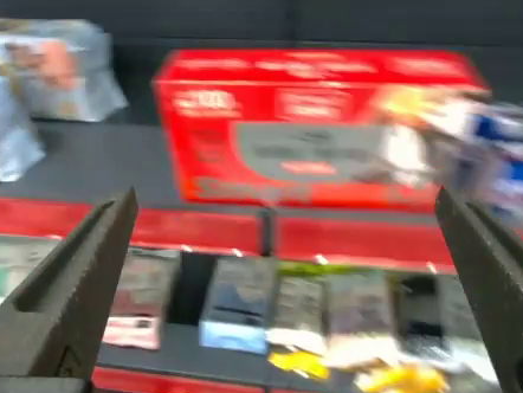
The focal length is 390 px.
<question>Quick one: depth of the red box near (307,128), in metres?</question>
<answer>I'd estimate 0.30 m.</answer>
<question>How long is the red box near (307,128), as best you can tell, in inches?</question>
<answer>9 in end to end.</answer>
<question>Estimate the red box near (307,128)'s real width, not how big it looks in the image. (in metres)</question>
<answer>That'd be about 0.13 m.</answer>
